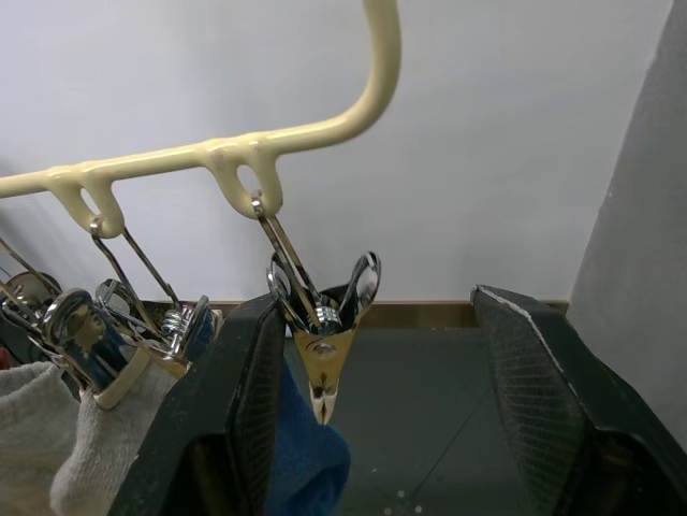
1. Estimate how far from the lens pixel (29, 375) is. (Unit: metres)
0.170 m.
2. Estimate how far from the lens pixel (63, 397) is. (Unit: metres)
0.181 m.
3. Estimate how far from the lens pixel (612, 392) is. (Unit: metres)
0.063 m.
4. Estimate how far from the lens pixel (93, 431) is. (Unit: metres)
0.128 m.
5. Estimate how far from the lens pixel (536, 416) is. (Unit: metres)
0.073 m.
